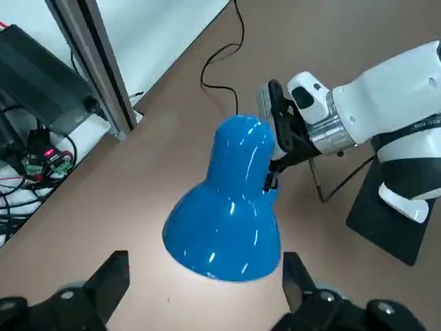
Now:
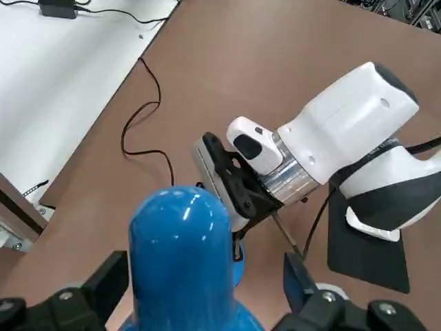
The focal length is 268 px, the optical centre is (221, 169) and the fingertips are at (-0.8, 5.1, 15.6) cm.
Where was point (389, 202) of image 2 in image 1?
[420, 171]
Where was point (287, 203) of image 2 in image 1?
[324, 152]
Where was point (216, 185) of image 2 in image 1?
[268, 121]
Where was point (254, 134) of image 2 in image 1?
[311, 89]
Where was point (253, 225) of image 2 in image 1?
[291, 164]
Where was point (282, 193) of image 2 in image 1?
[321, 143]
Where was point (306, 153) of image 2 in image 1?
[349, 113]
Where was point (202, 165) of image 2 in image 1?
[262, 104]
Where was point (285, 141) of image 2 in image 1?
[335, 100]
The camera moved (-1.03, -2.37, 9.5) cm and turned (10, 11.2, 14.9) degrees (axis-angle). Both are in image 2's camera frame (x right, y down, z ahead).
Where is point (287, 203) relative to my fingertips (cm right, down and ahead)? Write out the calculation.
In image 1: (324, 152)
Lens distortion: small
With the camera's turn undone = (324, 152) rotated by (-10, -11.2, -14.9) degrees = (266, 180)
Parallax in y = 180 - 203 = -23 px
Pixels from centre = 180 - 169 = 11 px
Depth = (focal length * move down - pixels from centre * move ahead) / parallax = (268 * (-2.37) - 11 * 9.5) / (-23) = (-635.16 - 104.5) / (-23) = -739.66 / (-23) = 32.2 cm
Right of the camera = (x - centre x) * depth / focal length = (287 - 221) * 32.2 / 268 = 7.9 cm
Down from the camera = (y - centre y) * depth / focal length = (203 - 169) * 32.2 / 268 = 4.1 cm
From the fingertips = (right, down, depth) - fingertips = (7.9, 4.1, 32.2) - (-0.8, 5.1, 15.6) = (8.7, -1.0, 16.6) cm
If I closed now, would that point be between the fingertips? no
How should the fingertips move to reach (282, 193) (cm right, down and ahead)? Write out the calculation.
In image 1: (321, 143)
Lens distortion: small
With the camera's turn undone = (321, 143) rotated by (-10, -11.2, -14.9) degrees = (261, 173)
Parallax in x = 261 - 282 = -21 px
Pixels from centre = 261 - 221 = 40 px
Depth = (focal length * move right - pixels from centre * move ahead) / parallax = (268 * (-1.03) - 40 * 9.5) / (-21) = (-276.04 - 380) / (-21) = -656.04 / (-21) = 31.2 cm
Right of the camera = (x - centre x) * depth / focal length = (282 - 221) * 31.2 / 268 = 7.1 cm
Down from the camera = (y - centre y) * depth / focal length = (193 - 169) * 31.2 / 268 = 2.8 cm
From the fingertips = (right, down, depth) - fingertips = (7.1, 2.8, 31.2) - (-0.8, 5.1, 15.6) = (7.9, -2.3, 15.6) cm
If I closed now, would that point be between the fingertips? no
